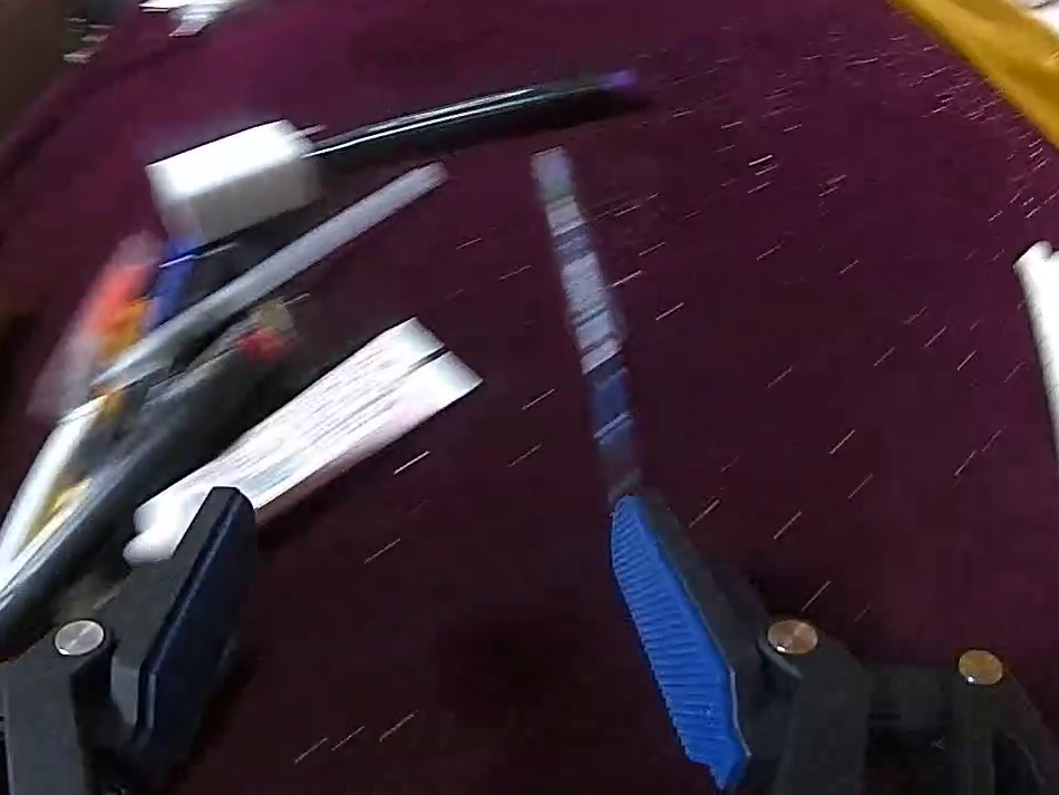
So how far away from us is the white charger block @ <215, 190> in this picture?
Roughly 0.264 metres from the viewpoint.
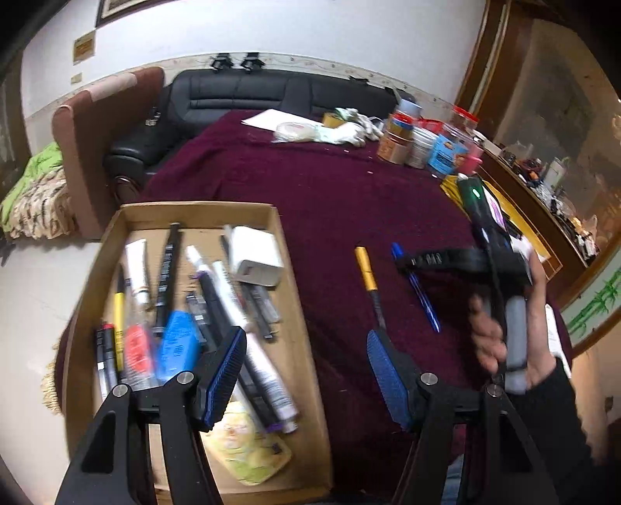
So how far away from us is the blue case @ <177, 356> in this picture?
Roughly 0.160 metres from the viewpoint.
